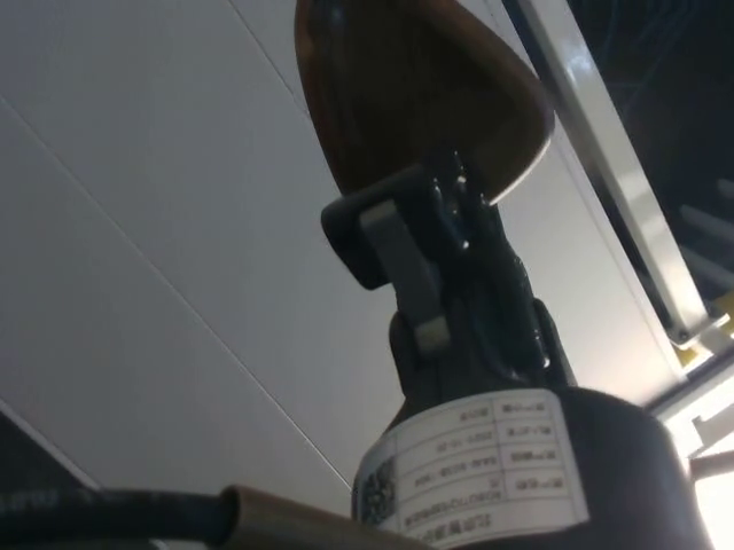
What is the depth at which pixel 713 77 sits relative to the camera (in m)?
2.65

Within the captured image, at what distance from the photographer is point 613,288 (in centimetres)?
165.8

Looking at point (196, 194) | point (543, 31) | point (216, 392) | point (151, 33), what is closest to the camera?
point (151, 33)

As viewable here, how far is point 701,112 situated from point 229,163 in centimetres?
207.4

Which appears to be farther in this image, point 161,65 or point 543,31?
point 543,31

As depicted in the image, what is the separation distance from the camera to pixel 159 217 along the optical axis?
1.38m

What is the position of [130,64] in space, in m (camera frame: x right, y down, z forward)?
(-0.427, -0.399, 1.258)

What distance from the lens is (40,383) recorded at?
57.63 inches

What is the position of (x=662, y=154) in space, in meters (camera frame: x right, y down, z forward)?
(1.133, -0.516, 2.720)

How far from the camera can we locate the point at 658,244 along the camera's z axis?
7.048 ft

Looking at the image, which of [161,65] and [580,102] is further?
[580,102]

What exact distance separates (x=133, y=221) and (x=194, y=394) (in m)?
0.42

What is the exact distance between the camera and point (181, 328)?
1.49 meters

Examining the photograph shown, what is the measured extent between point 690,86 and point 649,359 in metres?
1.37

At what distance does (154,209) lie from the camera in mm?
1374

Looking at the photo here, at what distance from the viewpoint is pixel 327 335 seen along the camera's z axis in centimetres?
158.7

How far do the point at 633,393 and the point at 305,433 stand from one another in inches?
33.24

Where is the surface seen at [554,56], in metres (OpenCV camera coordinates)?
(0.489, -0.610, 1.856)

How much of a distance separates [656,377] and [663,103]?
1.30 metres

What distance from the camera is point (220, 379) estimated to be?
1.57 m

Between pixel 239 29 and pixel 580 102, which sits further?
pixel 580 102

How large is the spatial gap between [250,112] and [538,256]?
703 millimetres

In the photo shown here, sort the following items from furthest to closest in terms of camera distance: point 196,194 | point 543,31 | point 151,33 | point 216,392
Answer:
point 543,31, point 216,392, point 196,194, point 151,33
